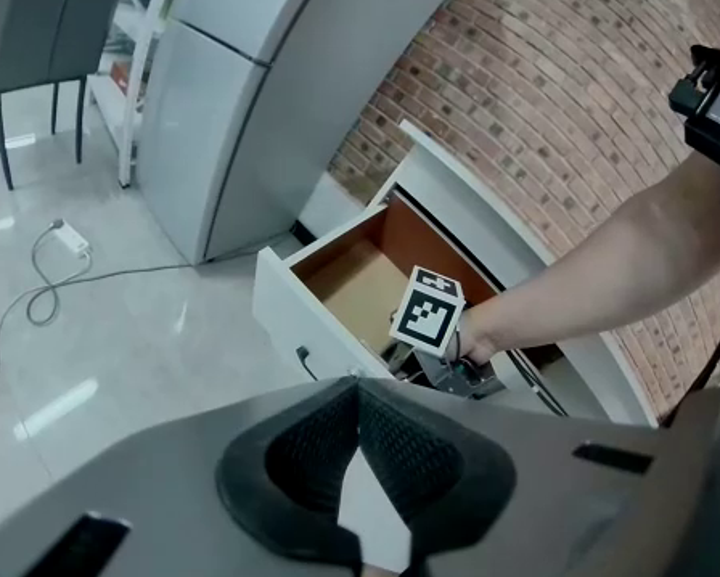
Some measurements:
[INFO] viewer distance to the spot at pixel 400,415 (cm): 8
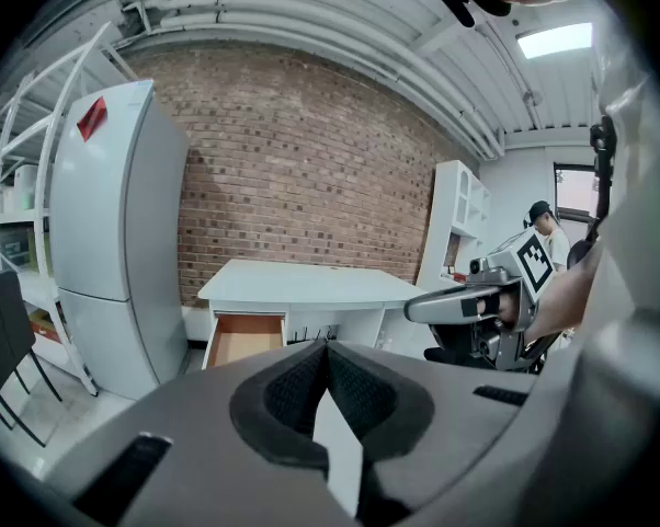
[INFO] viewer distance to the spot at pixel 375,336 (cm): 94
